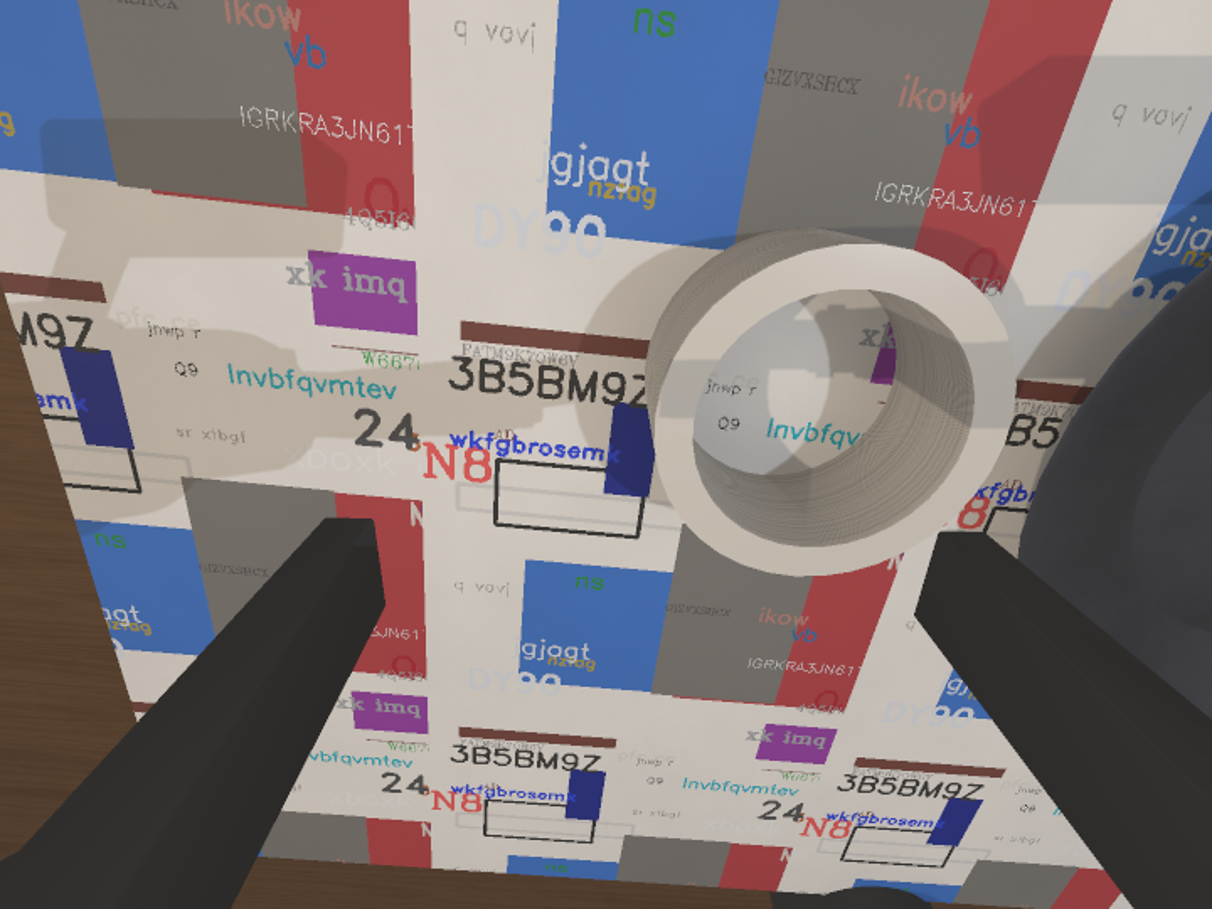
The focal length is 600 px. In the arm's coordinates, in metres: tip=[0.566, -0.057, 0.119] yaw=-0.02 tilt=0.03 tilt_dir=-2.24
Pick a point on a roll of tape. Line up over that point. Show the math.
Roll of tape: at (894, 457)
Going straight down, the gripper lands at: (628, 345)
Error right in the picture ≈ 0.088 m
Error up in the picture ≈ -0.028 m
Picture right, in the arm's axes = (cos(yaw), sin(yaw)) = (cos(-0.02), sin(-0.02)) = (1.000, -0.020)
Picture up, in the arm's axes = (-sin(yaw), cos(yaw)) = (0.020, 1.000)
Move = error right · picture right + error up · picture up = 0.088 · (1.000, -0.020) + (-0.028) · (0.020, 1.000) = (0.087, -0.030) m
Goal = tip + move = (0.566, -0.057) + (0.087, -0.030) = (0.653, -0.087) m
Length of the move = √(0.087² + (-0.030)²) = 0.092 m
Lined up before moving (within 0.02 m)? 0.092 ≥ 0.02, so no
